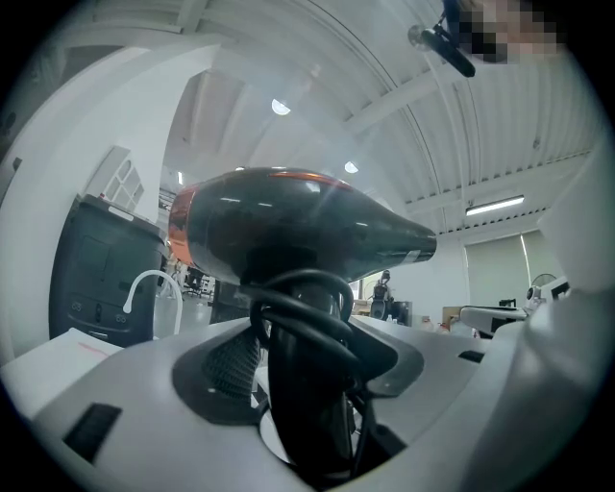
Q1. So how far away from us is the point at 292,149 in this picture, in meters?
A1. Looks like 4.864 m.

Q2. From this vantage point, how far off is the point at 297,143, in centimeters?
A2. Its depth is about 461.6 cm.

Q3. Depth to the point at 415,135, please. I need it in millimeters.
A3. Its depth is about 1178 mm.

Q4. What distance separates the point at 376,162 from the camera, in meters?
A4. Around 1.589 m.

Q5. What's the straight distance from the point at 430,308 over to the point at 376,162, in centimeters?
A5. ~366.4 cm

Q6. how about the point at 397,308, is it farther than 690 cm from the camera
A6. No

